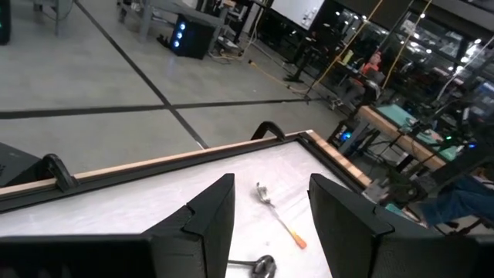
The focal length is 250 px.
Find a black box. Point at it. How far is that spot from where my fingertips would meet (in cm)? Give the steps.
Where the fingertips would meet: at (272, 185), depth ≈ 11.0 cm
Black box: at (191, 38), depth ≈ 334.9 cm
Ahead = object depth − fingertip depth = 334.9 − 11.0 = 323.9 cm
Right of the fingertips ≈ -79.7 cm
Down from the fingertips ≈ -140.5 cm
Total distance = √(ahead² + right² + down²) = √(323.9² + (-79.7)² + (-140.5)²) = 361.9 cm
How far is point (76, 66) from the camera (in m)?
2.17
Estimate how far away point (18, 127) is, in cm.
143.4
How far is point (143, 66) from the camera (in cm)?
272.7
